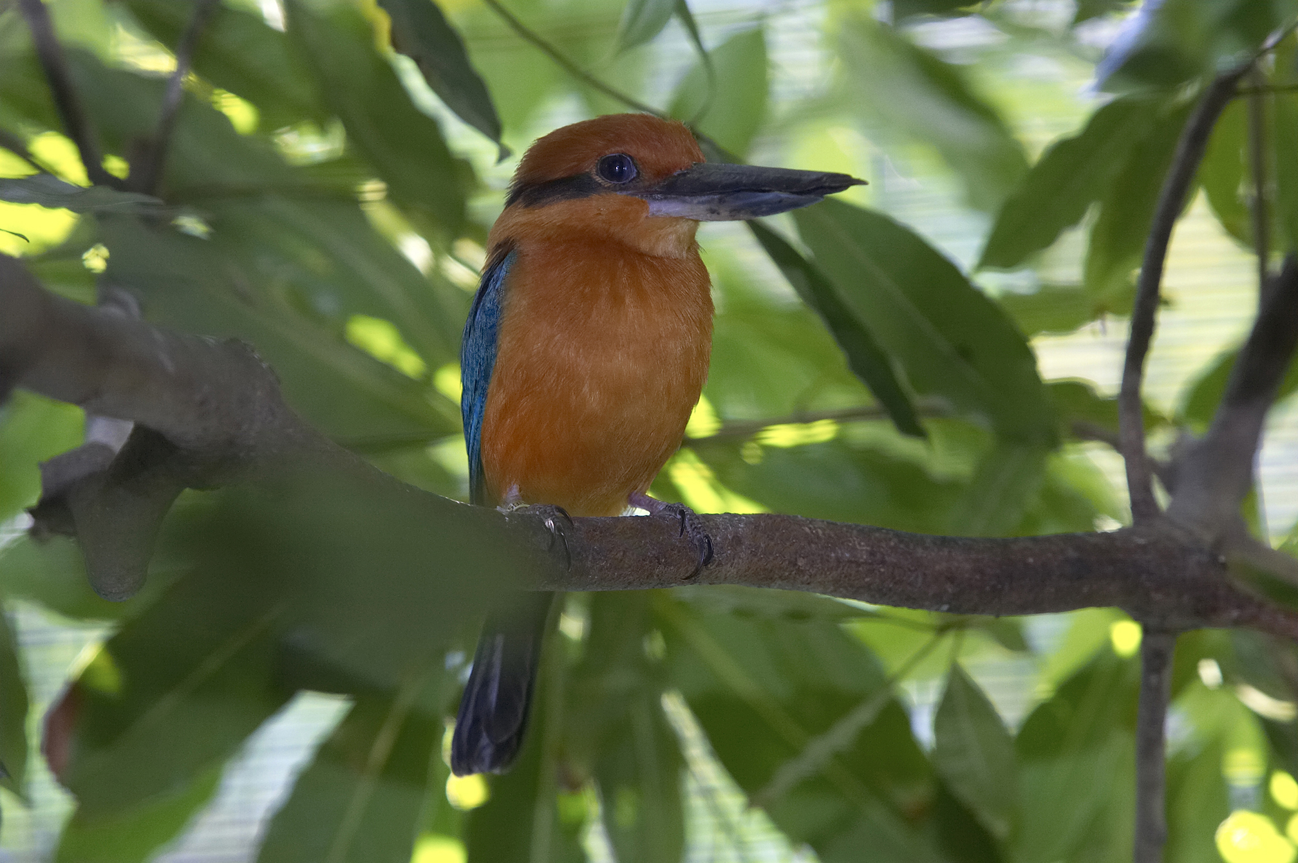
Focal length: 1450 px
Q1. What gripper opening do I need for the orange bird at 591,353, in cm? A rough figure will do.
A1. 7 centimetres

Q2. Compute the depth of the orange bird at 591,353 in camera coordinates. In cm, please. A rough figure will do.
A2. 38 centimetres

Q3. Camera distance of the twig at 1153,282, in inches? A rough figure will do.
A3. 15 inches

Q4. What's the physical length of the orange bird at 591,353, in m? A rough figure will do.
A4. 0.19 metres

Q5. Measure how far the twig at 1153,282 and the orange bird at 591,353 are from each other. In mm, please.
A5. 146 millimetres

